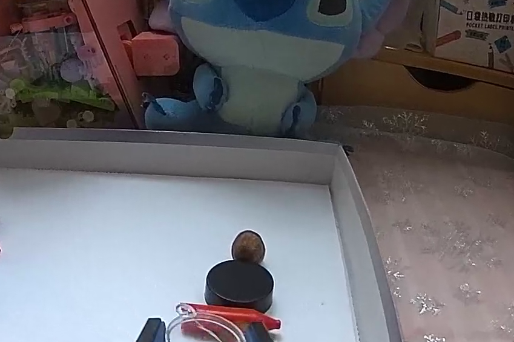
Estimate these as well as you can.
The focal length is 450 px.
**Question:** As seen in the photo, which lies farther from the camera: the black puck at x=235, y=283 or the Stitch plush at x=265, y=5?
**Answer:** The Stitch plush is farther.

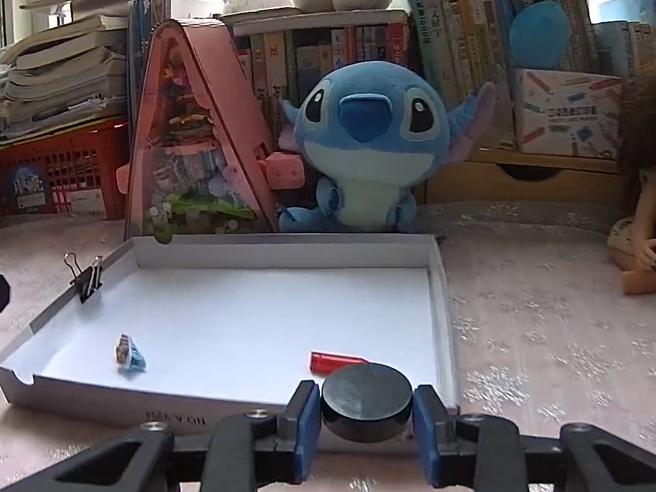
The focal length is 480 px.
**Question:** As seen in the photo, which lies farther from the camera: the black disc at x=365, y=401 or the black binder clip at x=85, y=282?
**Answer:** The black binder clip is farther.

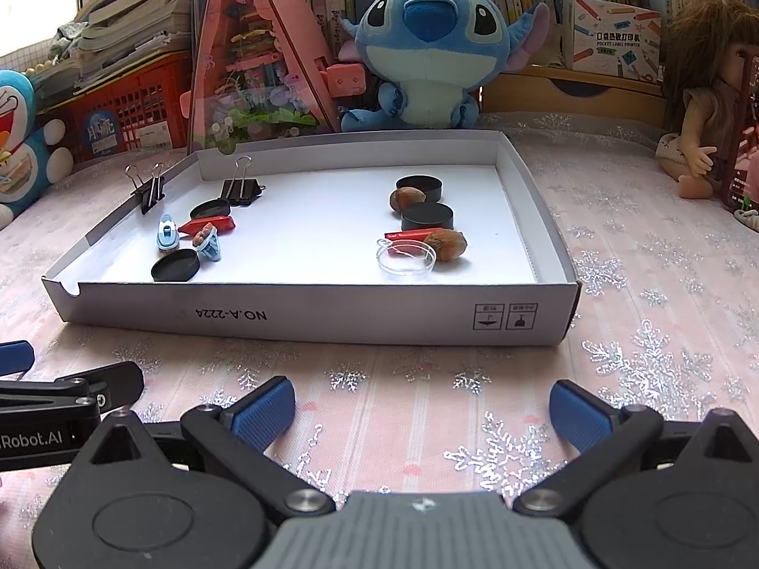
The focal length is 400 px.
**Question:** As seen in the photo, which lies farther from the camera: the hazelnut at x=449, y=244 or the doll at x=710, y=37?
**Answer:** The doll is farther.

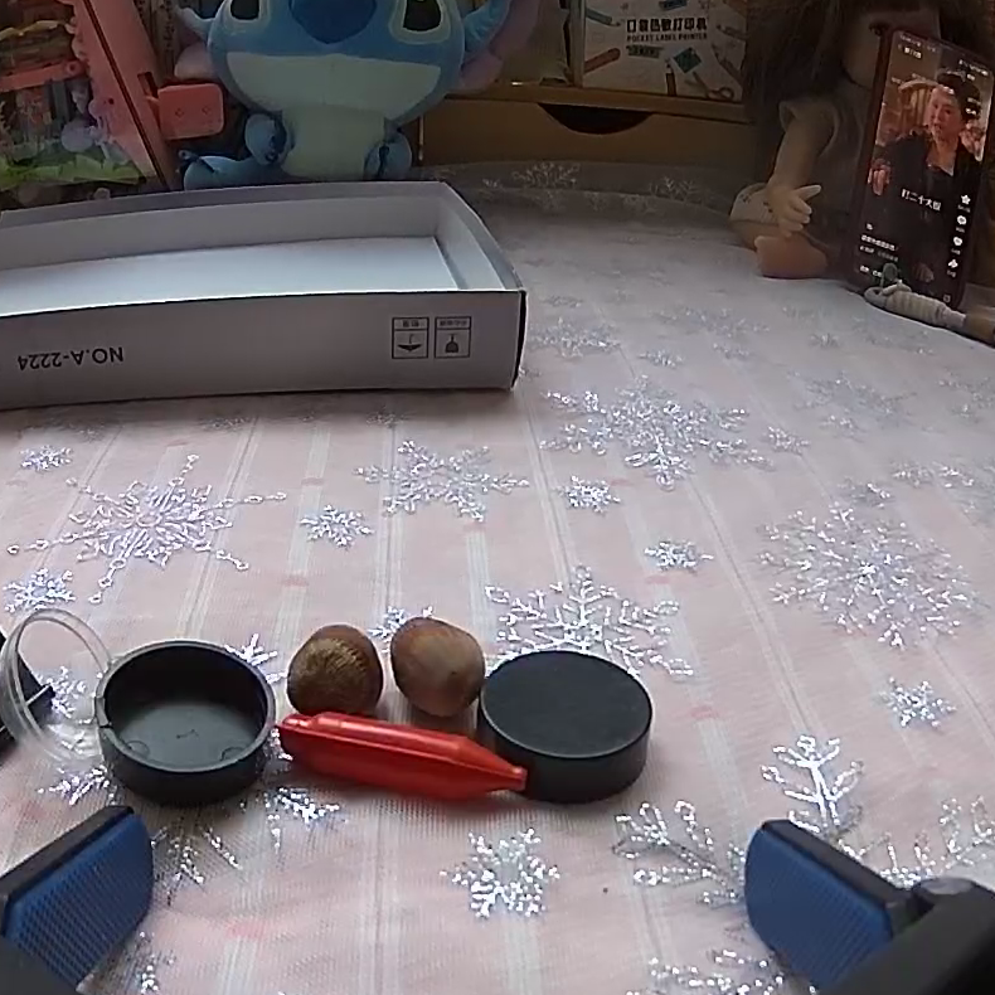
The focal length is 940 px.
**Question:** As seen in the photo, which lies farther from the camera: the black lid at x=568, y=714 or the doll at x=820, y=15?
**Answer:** The doll is farther.

